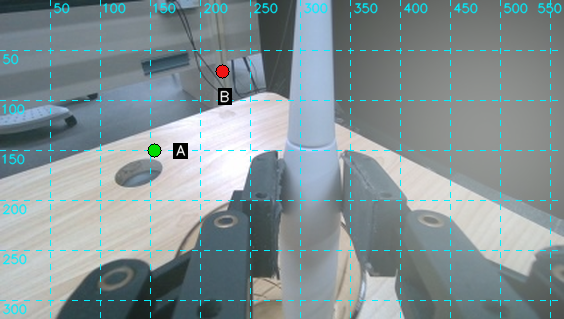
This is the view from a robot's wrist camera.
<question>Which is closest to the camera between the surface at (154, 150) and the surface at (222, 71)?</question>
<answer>The surface at (154, 150).</answer>
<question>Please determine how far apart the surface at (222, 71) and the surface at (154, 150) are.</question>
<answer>Approximately 120.8 centimeters.</answer>
